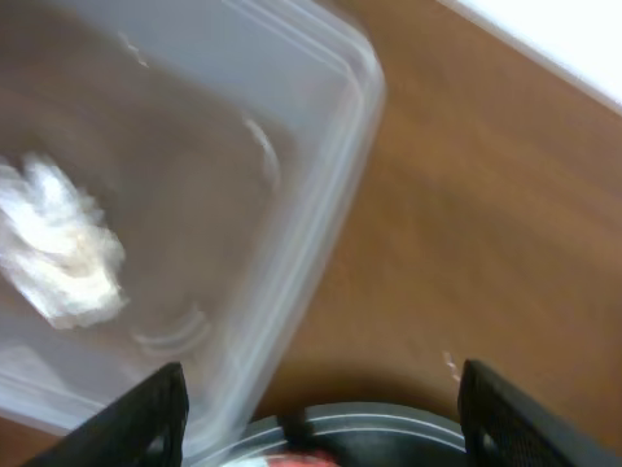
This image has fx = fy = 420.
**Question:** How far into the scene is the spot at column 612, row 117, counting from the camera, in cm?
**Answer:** 36.0 cm

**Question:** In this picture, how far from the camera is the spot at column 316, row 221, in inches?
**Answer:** 10.8 in

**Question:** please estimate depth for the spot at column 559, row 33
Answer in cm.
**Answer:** 32.6 cm

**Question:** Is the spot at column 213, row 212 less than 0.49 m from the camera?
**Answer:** yes

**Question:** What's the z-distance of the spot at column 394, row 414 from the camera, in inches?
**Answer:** 9.9 in

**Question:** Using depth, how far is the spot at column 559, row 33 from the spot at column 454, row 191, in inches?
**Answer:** 6.3 in

